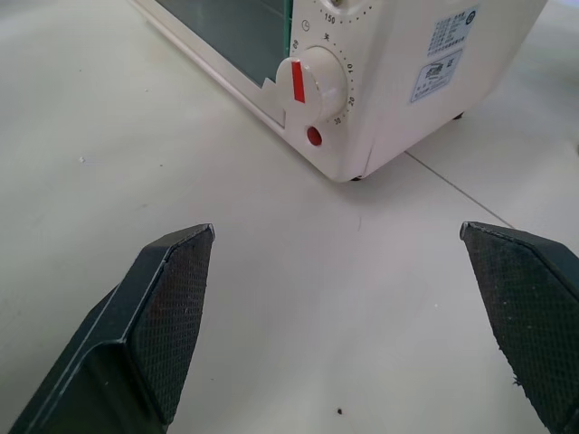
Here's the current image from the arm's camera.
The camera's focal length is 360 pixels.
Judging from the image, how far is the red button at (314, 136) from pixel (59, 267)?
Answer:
about 17cm
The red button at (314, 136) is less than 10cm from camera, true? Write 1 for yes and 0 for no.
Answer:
0
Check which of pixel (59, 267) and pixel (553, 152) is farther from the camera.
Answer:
pixel (553, 152)
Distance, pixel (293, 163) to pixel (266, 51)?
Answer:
about 8cm
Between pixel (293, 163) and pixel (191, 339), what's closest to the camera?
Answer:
pixel (191, 339)
